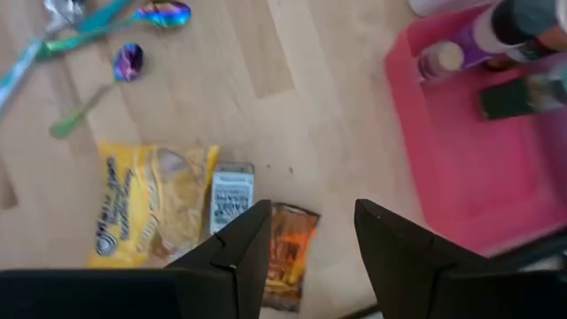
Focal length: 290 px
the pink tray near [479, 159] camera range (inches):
14.5
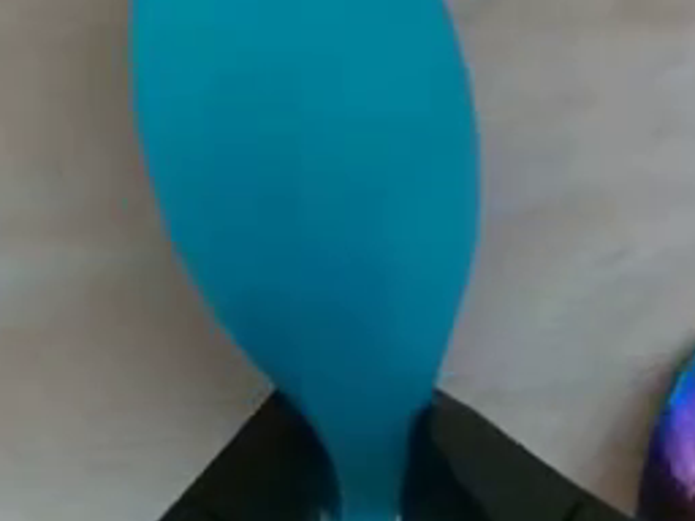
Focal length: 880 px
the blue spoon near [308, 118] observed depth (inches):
3.7
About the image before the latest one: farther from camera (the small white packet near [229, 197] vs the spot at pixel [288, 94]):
spot at pixel [288, 94]
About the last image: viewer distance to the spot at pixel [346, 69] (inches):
3.7
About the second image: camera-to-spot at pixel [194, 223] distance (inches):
3.8
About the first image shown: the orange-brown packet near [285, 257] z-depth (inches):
12.6
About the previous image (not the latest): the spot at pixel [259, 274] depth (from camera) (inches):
3.2
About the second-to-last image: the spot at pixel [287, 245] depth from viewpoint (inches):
12.5
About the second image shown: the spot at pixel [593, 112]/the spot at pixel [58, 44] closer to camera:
spot at pixel [58, 44]
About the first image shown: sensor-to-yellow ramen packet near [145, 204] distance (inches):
10.7
